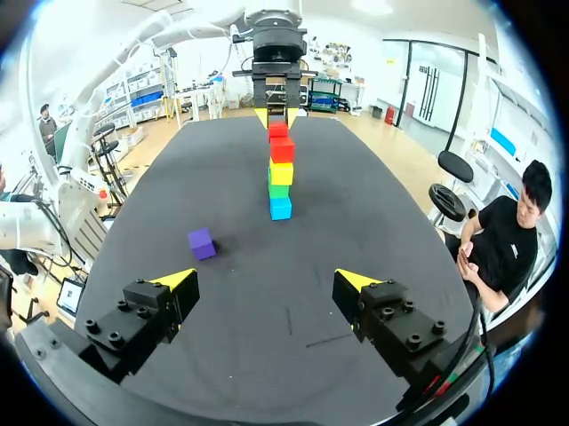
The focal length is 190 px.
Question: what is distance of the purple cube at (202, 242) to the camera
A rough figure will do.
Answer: around 9 inches

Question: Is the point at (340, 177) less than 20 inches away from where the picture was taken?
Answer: yep

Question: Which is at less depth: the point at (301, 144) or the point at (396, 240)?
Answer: the point at (396, 240)

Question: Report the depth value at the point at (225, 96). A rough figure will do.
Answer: around 139 inches

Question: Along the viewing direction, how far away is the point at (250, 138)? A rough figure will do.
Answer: around 22 inches

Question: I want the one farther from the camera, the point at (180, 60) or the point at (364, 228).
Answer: the point at (180, 60)

